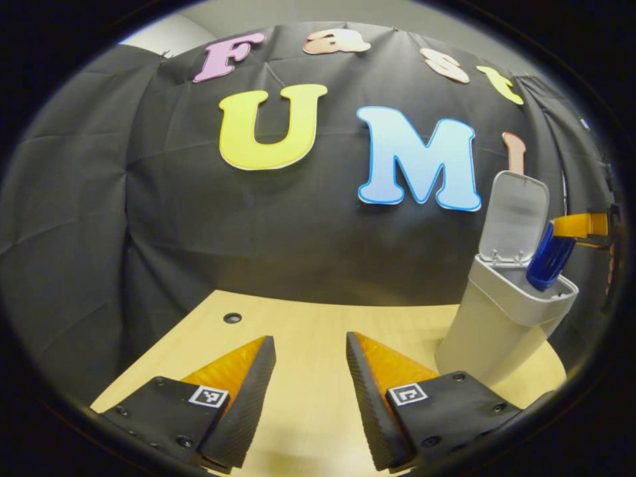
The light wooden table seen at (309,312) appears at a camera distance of twenty-six inches.
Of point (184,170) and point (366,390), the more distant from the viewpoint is point (184,170).
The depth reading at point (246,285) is twenty-seven inches.
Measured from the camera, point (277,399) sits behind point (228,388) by ten inches.
